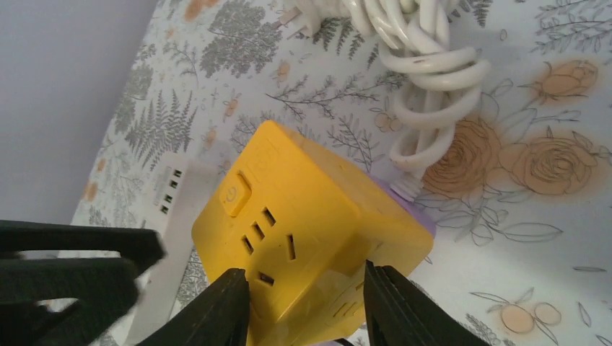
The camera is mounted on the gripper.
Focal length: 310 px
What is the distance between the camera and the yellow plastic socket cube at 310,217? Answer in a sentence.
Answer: I'd estimate 9 cm.
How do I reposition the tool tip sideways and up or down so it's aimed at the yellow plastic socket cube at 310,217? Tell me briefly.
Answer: About 0 cm to the left and 2 cm up.
